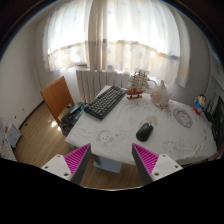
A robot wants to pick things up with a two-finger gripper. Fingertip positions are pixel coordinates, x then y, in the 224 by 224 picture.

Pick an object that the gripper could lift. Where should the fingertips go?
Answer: [[138, 128], [151, 136]]

